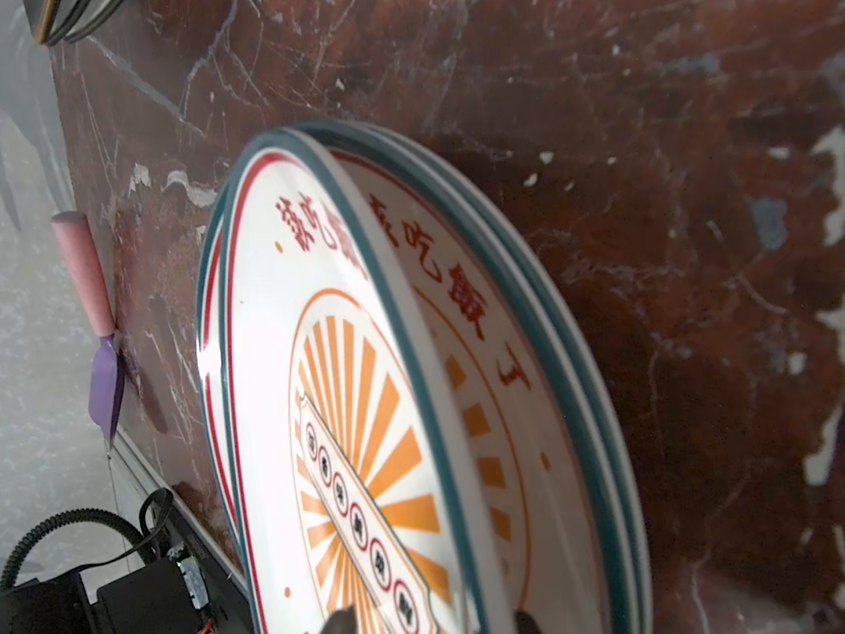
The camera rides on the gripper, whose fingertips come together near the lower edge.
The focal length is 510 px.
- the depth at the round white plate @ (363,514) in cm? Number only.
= 14.1
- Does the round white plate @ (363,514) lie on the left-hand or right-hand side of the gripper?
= left
